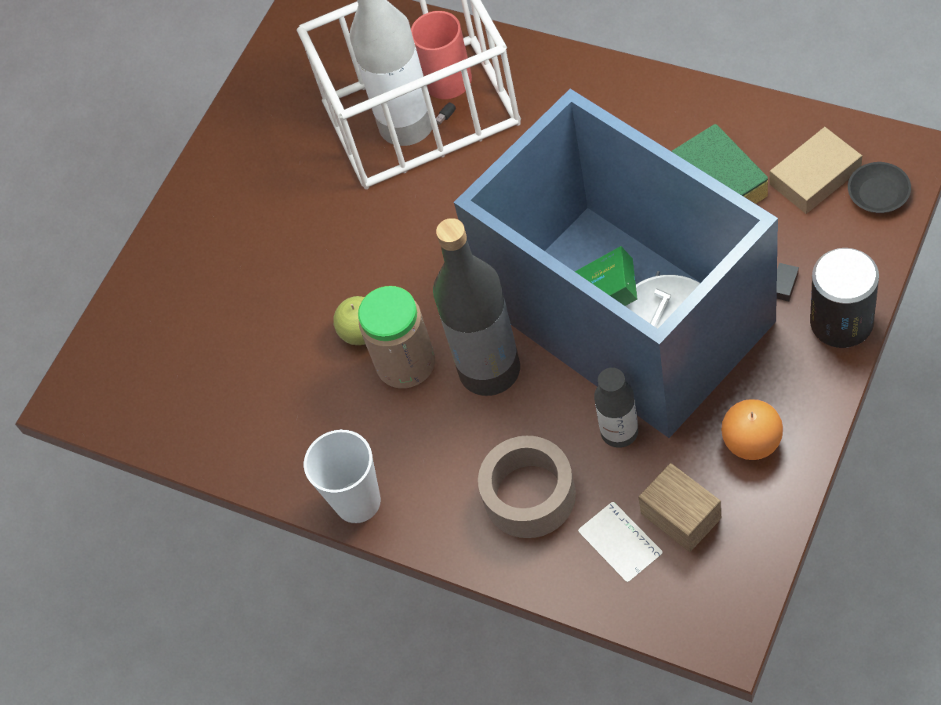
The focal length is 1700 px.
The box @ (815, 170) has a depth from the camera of 2.09 m.
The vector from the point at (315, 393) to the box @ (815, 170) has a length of 0.67 m.
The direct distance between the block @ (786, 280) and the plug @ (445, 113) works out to 0.51 m.
